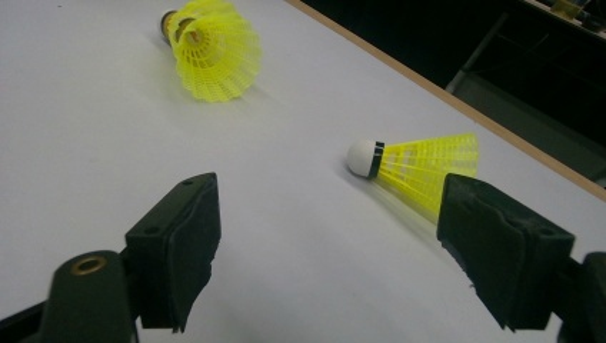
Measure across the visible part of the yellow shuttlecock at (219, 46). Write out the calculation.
True size ≈ 6.5 cm
Endpoints: (177, 63), (256, 33)
Size in pixels = √((256 − 177)² + (63 − 33)²) = 85 px
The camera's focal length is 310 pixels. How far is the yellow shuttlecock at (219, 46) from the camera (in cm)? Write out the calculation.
Depth = focal length × true size / size in pixels = 310 × 6.5 / 85 = 23.7 cm
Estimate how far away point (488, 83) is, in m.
1.506
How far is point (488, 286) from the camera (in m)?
0.078
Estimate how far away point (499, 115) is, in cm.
153.6
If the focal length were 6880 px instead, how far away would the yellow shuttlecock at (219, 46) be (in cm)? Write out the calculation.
Depth = focal length × true size / size in pixels = 6880 × 6.5 / 85 = 526.1 cm
